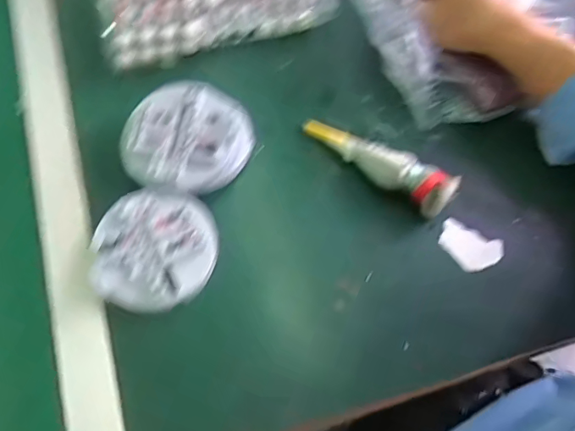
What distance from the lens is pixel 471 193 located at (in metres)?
0.47

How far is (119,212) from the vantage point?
0.40 metres

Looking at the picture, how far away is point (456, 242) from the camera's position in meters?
0.45

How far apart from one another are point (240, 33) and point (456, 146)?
0.841ft

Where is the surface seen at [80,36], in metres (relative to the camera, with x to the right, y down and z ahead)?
(-0.232, -0.200, 0.518)

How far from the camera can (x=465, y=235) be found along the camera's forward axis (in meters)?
0.45

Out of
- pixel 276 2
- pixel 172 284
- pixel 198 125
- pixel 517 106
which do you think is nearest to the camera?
pixel 172 284

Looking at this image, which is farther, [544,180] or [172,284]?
[544,180]

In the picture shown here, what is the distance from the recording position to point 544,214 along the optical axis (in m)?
0.47

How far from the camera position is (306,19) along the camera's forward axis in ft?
1.70

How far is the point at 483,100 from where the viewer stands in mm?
481

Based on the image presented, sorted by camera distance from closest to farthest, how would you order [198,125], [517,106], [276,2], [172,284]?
[172,284] < [198,125] < [517,106] < [276,2]

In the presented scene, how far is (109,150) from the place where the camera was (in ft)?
1.51

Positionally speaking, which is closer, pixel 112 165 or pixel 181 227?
pixel 181 227

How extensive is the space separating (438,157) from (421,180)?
0.249 feet

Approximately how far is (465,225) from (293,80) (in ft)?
0.73

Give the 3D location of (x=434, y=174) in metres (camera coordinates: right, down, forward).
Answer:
(0.126, -0.035, 0.432)

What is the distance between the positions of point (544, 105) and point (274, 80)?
25.6 centimetres

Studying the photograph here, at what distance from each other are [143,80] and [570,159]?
42.4cm

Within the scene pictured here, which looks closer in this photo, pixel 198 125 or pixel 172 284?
pixel 172 284

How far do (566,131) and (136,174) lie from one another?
1.272 ft

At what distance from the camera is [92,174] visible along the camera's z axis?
1.477 ft

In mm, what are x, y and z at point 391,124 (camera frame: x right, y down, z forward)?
(104, -92, 499)
